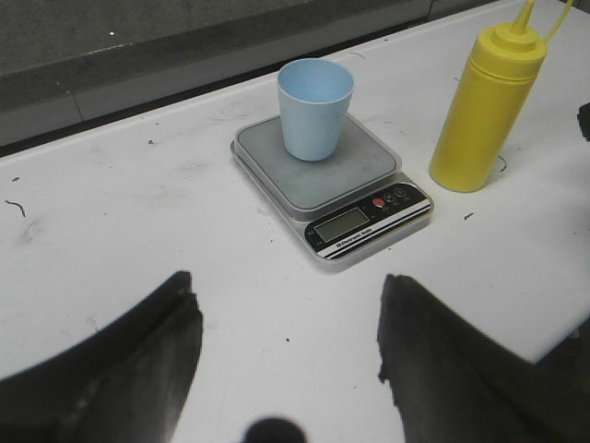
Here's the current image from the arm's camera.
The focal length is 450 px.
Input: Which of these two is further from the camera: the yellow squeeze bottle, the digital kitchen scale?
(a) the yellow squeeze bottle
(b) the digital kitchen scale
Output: (b) the digital kitchen scale
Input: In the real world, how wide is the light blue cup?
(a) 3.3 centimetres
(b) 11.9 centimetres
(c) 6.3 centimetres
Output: (c) 6.3 centimetres
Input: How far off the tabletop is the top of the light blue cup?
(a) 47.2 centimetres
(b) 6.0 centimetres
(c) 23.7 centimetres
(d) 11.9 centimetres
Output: (d) 11.9 centimetres
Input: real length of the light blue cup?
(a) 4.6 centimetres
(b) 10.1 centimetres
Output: (b) 10.1 centimetres
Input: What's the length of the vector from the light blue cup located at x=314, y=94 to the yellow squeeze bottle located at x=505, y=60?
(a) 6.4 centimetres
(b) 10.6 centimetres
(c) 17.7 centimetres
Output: (c) 17.7 centimetres
